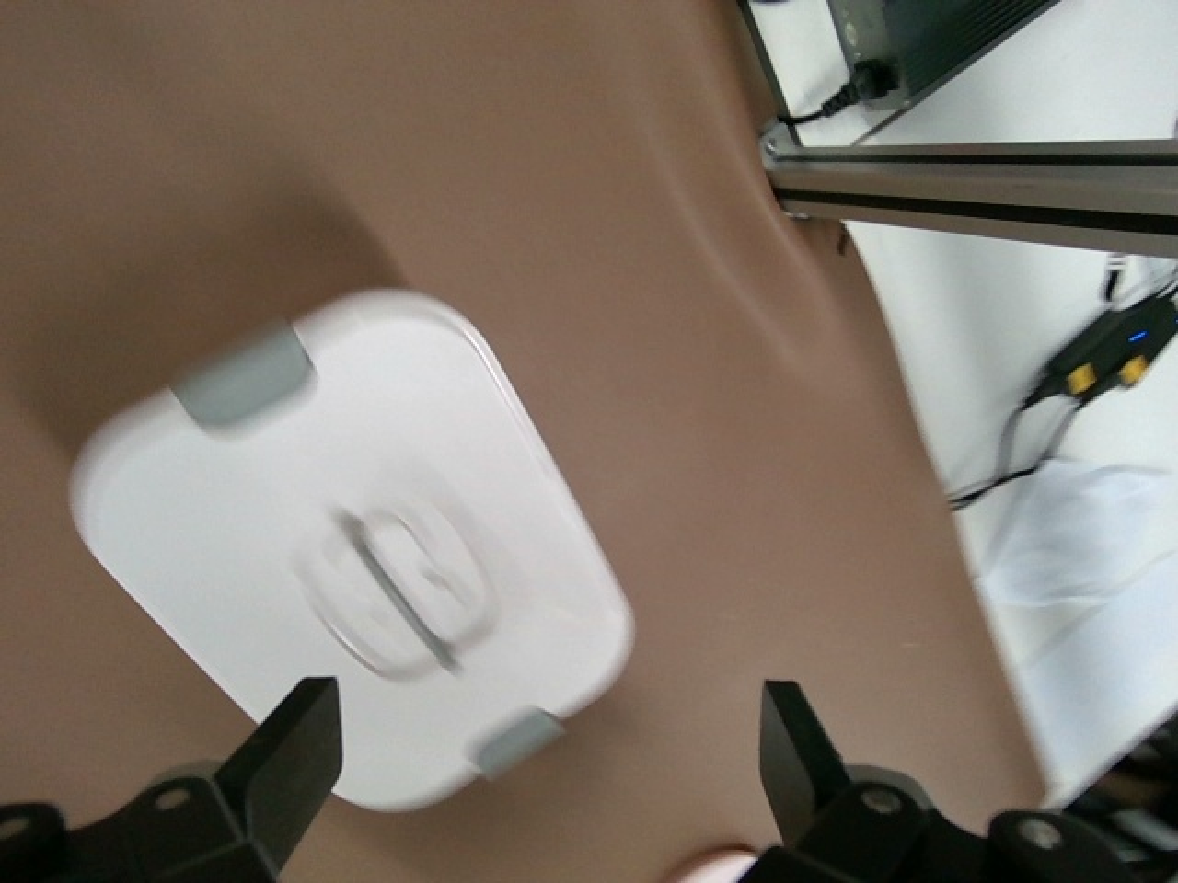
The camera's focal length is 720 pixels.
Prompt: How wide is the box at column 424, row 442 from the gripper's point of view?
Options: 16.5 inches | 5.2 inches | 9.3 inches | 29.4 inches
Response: 9.3 inches

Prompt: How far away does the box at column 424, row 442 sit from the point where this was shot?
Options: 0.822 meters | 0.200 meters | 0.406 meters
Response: 0.406 meters

